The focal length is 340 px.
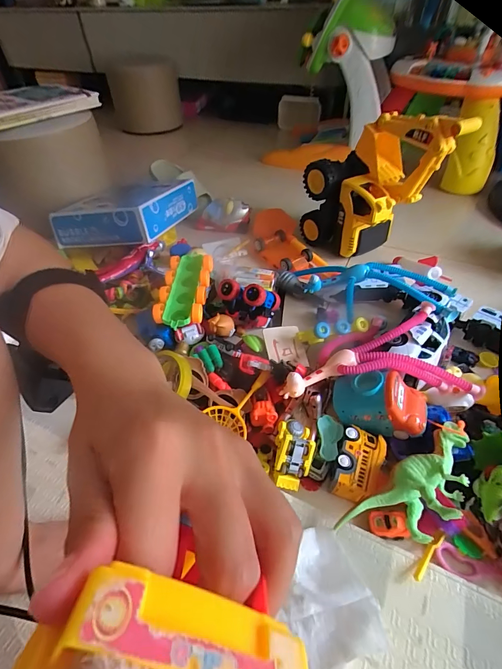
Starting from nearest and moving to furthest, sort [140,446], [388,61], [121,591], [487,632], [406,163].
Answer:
[121,591] < [140,446] < [487,632] < [406,163] < [388,61]

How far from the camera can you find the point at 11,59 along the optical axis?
2.00 meters

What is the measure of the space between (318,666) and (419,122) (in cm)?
83.0

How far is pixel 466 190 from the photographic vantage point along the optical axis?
42.85 inches

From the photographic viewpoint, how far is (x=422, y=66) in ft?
3.40

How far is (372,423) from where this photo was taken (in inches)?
18.46

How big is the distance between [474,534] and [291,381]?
283 millimetres

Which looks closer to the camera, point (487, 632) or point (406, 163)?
point (487, 632)

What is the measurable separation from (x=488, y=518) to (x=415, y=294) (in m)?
0.34

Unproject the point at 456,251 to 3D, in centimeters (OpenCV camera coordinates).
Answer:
(51.2, -20.7, 85.0)

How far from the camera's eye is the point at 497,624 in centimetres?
34.3

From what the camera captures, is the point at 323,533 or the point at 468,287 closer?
the point at 323,533

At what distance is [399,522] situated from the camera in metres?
0.41

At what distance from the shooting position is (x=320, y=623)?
0.34 m

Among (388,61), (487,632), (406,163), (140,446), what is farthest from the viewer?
(388,61)

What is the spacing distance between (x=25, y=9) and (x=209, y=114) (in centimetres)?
111.8

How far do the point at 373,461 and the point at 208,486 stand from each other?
0.38 metres

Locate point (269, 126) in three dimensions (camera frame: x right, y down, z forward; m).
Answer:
(0.090, -1.017, 1.670)

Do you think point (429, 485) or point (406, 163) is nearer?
point (429, 485)

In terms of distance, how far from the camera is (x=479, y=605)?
1.162ft

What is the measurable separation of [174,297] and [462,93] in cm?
99.1

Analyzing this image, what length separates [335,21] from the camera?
42.97 inches

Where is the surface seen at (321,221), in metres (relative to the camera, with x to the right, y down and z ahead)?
(0.179, -0.288, 0.873)
